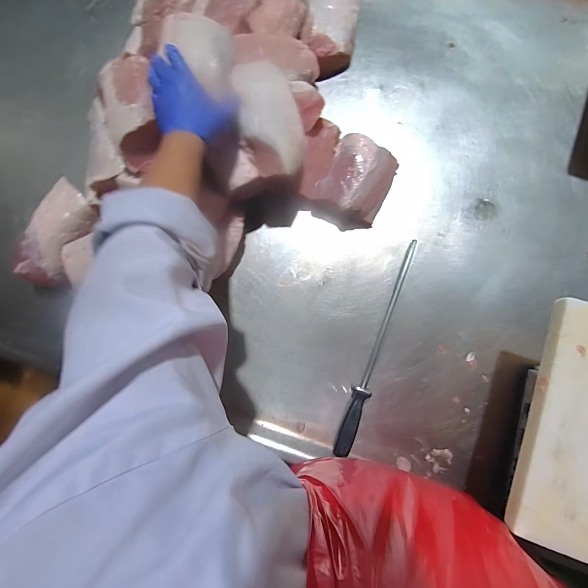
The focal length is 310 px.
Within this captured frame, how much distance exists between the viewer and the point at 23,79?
0.753 metres

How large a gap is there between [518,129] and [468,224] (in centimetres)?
22.3

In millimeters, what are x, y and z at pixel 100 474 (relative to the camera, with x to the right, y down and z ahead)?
(-103, 96, 164)

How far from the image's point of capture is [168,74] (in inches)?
17.69

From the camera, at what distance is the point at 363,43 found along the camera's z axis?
65.8 centimetres

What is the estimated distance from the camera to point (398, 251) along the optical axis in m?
0.602

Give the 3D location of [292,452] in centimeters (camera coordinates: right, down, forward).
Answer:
(-0.2, 29.1, 56.5)

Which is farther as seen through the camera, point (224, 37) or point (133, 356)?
point (224, 37)

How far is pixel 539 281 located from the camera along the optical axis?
581 mm

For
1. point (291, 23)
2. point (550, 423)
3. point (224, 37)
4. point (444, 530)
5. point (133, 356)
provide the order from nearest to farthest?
point (133, 356) < point (444, 530) < point (550, 423) < point (224, 37) < point (291, 23)

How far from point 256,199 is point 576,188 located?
0.610 meters

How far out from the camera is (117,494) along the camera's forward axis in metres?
0.161

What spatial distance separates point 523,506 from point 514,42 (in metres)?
0.825

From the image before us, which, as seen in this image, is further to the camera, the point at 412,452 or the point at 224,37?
the point at 412,452

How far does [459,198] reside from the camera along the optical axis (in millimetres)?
605

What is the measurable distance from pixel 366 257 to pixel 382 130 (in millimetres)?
275

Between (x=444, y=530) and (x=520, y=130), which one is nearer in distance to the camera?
(x=444, y=530)

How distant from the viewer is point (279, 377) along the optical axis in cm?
61.5

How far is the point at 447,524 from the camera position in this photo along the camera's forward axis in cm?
30.0

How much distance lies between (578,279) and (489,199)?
0.712 ft

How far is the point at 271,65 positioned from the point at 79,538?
2.121 feet

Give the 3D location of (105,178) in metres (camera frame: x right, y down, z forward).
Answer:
(-0.342, -0.211, 0.561)

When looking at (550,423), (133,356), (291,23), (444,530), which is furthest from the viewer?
(291,23)
